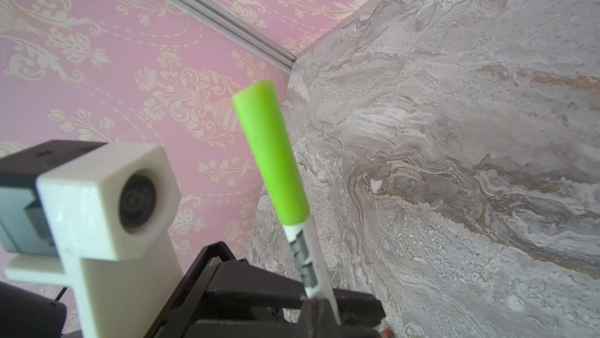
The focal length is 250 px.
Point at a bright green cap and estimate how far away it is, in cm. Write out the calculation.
Position in the image: (256, 102)
Opposite edges: (250, 85), (294, 225)
Span in the image = sqrt((294 - 250)**2 + (225 - 85)**2) = 147 px
Physical span ~ 4.0 cm
Distance from the camera = focal length * physical span / span in the image = 250 * 4.0 / 147 = 6.8 cm
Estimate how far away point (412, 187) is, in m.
0.286
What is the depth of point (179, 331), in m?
0.104
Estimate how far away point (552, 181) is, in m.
0.189
